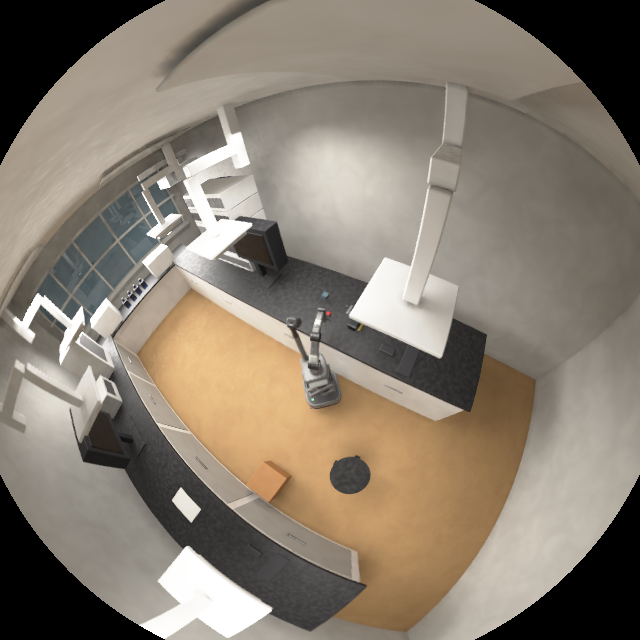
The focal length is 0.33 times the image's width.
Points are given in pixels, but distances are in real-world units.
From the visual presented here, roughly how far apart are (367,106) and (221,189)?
184.7 centimetres

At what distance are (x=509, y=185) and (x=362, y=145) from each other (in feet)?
4.76

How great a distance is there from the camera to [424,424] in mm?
2394

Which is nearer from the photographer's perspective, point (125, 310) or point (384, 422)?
point (384, 422)

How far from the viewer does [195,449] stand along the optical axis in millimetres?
2174

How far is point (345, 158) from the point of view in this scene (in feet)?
5.96

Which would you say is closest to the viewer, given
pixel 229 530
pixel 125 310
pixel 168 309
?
pixel 229 530

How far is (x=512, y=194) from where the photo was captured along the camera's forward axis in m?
1.10

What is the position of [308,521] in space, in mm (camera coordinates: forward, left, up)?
(1849, 145, -2542)

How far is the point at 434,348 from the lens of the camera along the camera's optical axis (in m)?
1.00

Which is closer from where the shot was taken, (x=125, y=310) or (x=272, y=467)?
(x=272, y=467)

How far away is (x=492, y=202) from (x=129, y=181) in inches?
247.26

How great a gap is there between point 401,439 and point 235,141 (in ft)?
12.66

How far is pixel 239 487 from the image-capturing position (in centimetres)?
198.2

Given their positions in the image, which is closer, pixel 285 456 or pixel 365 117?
pixel 365 117

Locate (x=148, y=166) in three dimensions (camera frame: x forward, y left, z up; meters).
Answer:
(2.849, 3.926, 3.514)

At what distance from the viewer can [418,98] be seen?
939 millimetres

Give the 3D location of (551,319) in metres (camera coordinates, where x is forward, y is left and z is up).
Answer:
(1.543, -2.897, 0.006)

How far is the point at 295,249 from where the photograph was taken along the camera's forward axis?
3.57 metres

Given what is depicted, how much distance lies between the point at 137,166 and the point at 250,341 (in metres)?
4.84

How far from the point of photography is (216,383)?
3.07 m

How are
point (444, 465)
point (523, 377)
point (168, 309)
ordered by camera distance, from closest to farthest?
point (444, 465) < point (523, 377) < point (168, 309)

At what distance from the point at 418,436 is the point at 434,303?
2098 millimetres
